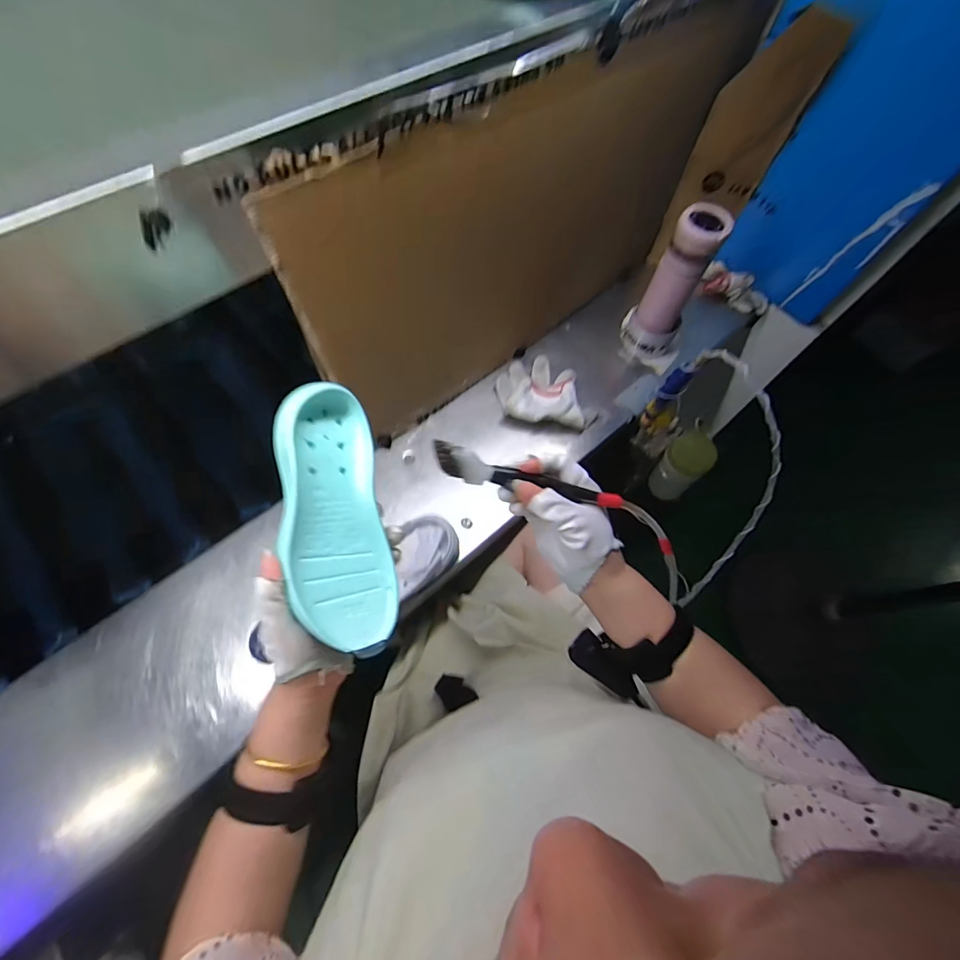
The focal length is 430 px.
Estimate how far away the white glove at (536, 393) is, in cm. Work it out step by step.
Edges: (494, 391), (576, 391)
Actual size ≈ 13.1 cm
Size in the image = 576 - 494 = 82 px
Depth = focal length × actual size / size in the image = 430 × 13.1 / 82 = 68.7 cm
